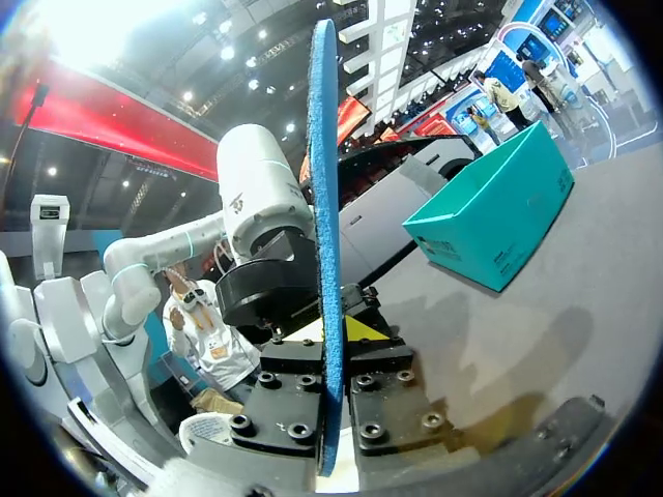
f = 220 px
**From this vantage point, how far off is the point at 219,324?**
113.3 centimeters

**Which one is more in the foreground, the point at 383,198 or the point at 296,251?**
the point at 296,251

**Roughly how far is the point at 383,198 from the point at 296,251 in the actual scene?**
244.5 centimeters

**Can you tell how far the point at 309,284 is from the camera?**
16.7 centimeters

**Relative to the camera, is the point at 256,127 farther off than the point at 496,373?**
yes

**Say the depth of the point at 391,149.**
248.8 centimeters

